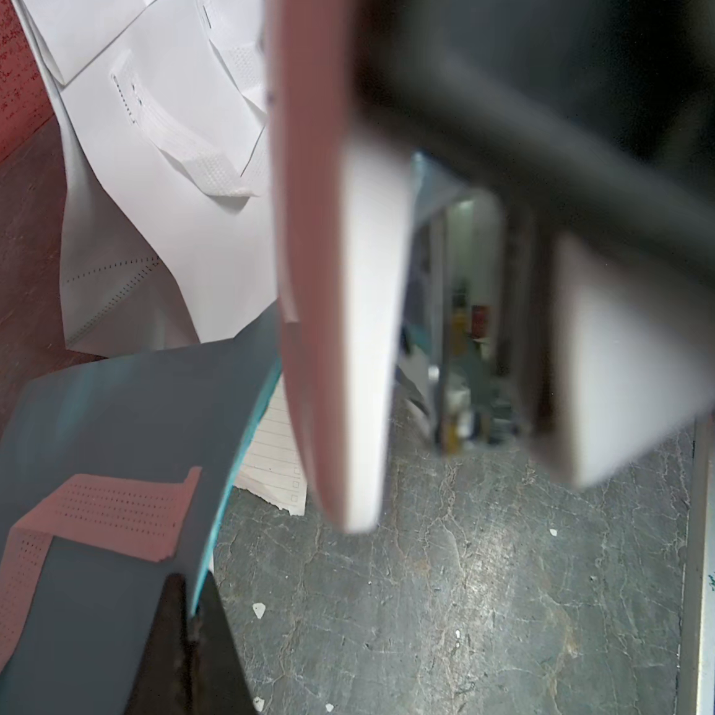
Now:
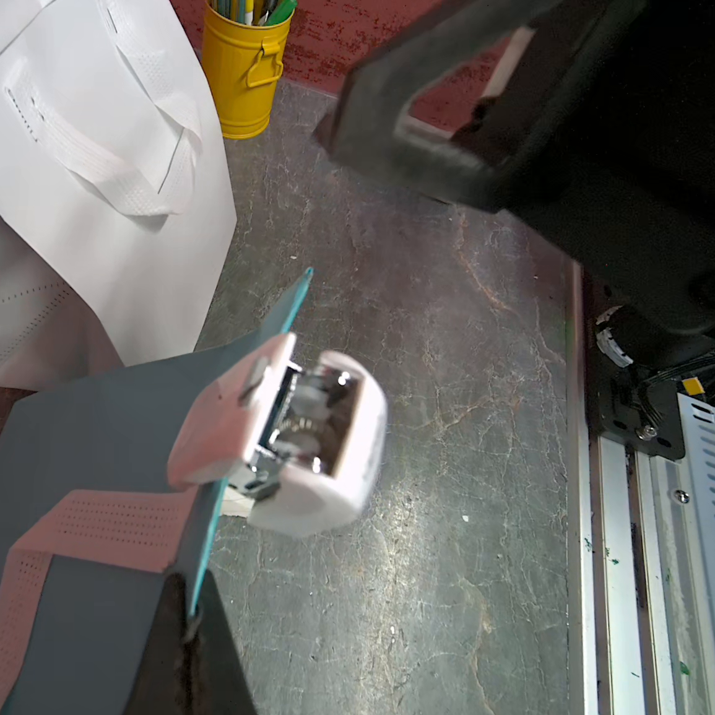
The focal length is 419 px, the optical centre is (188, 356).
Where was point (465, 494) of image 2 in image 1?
[555, 507]
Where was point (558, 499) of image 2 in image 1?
[675, 528]
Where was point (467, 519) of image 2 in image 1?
[555, 534]
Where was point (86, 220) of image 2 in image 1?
[174, 197]
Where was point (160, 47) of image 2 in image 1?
[250, 40]
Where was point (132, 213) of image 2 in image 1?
[214, 193]
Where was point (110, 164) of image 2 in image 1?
[197, 146]
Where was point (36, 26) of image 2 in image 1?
[140, 21]
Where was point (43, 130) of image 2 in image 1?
[140, 113]
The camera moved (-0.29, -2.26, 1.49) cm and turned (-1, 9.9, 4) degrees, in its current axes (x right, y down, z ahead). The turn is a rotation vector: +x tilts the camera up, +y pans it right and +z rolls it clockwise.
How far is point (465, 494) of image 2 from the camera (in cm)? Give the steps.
In image 1: (555, 507)
Lens distortion: small, but non-square pixels can throw off triangulation
Depth ≈ 33.3 cm
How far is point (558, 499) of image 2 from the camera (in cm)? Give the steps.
In image 1: (675, 528)
Lens distortion: small, but non-square pixels can throw off triangulation
Depth ≈ 33.6 cm
